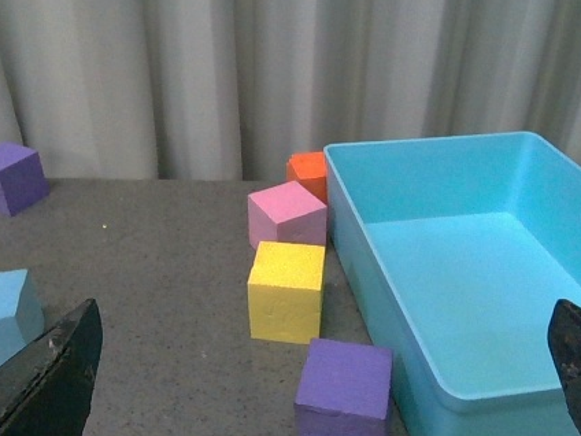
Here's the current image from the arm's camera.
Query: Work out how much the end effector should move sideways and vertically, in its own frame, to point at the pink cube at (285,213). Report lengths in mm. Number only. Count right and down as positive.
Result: (7, 212)
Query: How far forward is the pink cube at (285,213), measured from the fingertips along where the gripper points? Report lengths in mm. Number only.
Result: 370
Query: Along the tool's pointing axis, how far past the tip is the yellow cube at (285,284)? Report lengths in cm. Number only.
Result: 26.0
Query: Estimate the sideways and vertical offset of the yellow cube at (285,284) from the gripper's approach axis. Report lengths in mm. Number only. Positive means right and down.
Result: (4, 208)
